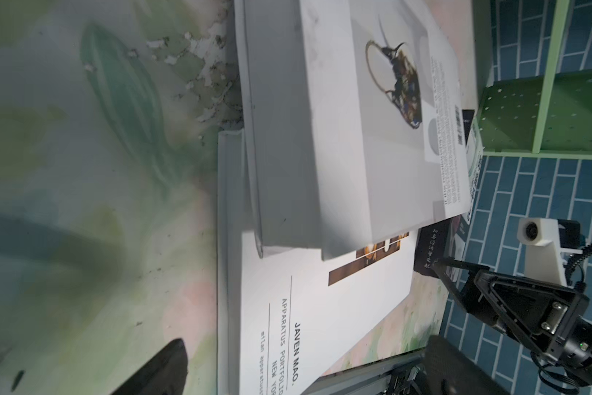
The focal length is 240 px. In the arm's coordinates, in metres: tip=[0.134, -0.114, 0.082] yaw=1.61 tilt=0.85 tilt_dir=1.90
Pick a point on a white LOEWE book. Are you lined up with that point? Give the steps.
White LOEWE book: at (349, 63)
Where the gripper would land if it went straight down: (206, 276)
Gap right in the image ≈ 0.050 m
Gap up in the image ≈ 0.105 m
Image right, in the arm's axes = (cos(yaw), sin(yaw)) = (cos(1.61), sin(1.61)) = (-0.039, 0.999)
Image up, in the arm's axes = (-sin(yaw), cos(yaw)) = (-0.999, -0.039)
Move = gap right × image right + gap up × image up = 0.050 × (-0.039, 0.999) + 0.105 × (-0.999, -0.039) = (-0.107, 0.046) m
Goal = tip + move = (0.134, -0.114) + (-0.107, 0.046) = (0.027, -0.068) m
Length of the move = √((-0.107)² + 0.046²) = 0.116 m
Lined up (within 0.02 m)? 0.116 ≥ 0.02, so no
